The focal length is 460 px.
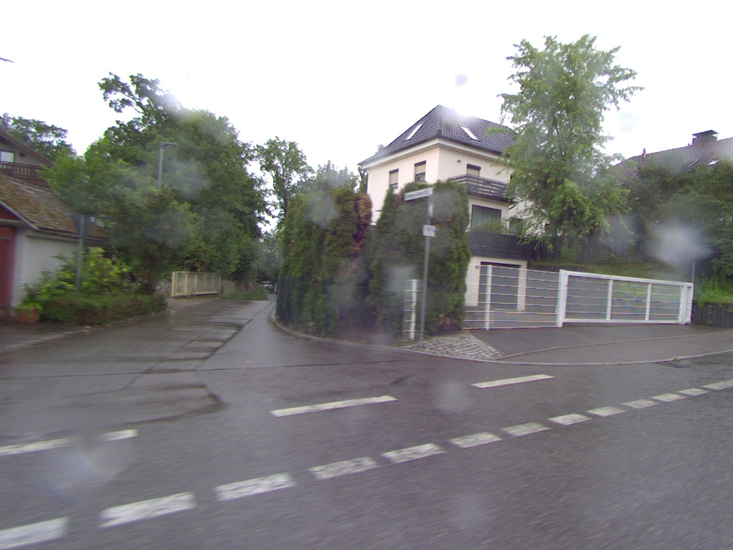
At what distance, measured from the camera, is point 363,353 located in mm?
9829

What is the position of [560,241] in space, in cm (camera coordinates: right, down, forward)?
(895, -147, 2067)

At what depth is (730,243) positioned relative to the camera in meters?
15.3

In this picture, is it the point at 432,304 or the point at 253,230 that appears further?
the point at 253,230

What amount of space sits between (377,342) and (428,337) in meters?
1.04

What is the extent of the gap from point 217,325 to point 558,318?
8943 millimetres

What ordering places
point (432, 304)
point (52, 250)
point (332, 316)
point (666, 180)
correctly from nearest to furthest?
point (432, 304), point (332, 316), point (52, 250), point (666, 180)

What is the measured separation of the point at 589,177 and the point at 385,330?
14.5 m

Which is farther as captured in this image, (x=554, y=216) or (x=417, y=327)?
(x=554, y=216)

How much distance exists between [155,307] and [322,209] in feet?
31.4

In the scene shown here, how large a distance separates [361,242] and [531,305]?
4518mm

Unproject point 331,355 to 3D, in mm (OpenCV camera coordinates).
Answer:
(-788, 1748, 10312)

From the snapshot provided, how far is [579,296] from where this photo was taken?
12140mm

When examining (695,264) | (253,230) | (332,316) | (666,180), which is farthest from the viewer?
(253,230)

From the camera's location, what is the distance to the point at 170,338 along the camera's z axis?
975 centimetres

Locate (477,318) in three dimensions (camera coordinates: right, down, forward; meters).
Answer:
(2.56, 0.97, 10.40)

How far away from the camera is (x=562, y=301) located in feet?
38.5

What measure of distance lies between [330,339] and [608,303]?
8.25m

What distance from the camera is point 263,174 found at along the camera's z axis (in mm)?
41320

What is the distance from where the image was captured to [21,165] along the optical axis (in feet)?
113

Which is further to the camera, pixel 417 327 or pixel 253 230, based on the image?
pixel 253 230

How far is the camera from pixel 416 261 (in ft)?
31.4

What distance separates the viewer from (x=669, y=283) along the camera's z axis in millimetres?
14294
